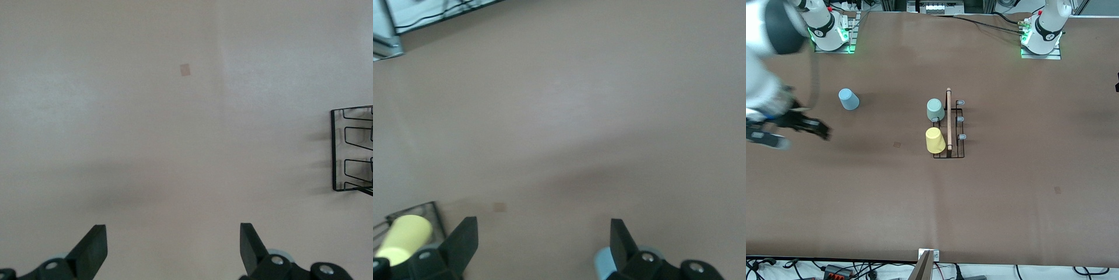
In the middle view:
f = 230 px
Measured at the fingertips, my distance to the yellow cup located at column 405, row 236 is 43.0 centimeters.
